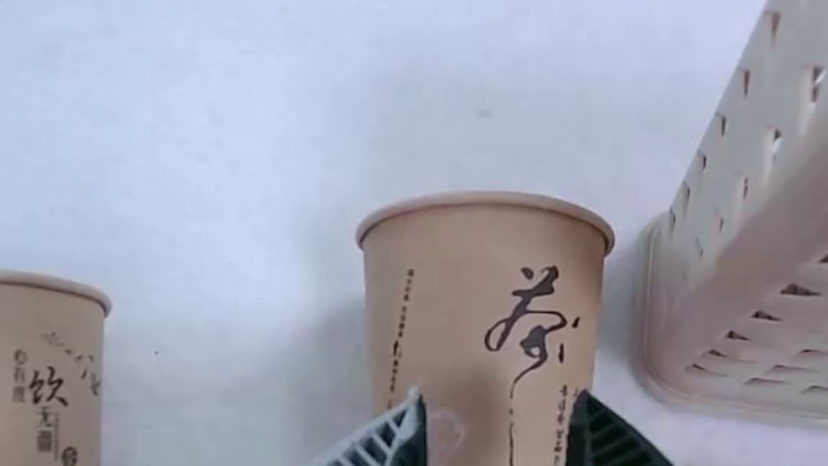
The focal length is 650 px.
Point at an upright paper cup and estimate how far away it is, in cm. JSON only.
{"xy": [483, 339], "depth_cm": 13.8}
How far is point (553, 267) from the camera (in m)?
0.144
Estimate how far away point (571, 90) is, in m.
0.253
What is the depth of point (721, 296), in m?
0.146
